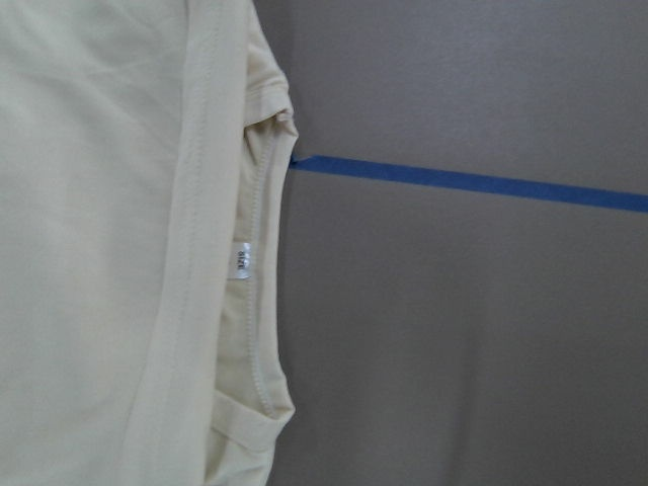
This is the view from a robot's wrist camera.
Input: How far does the camera sit from pixel <213, 355>?
Output: 21.7 centimeters
Input: what is distance between pixel <213, 355> and pixel <103, 196>
Output: 10.5 centimeters
Input: Say the depth of pixel <454, 53>.
Output: 25.8 centimeters
Input: At what distance from the camera does pixel <58, 381> appear?
Output: 23.3 centimeters
Input: What's the depth to pixel <103, 196>?
Output: 24.7 centimeters
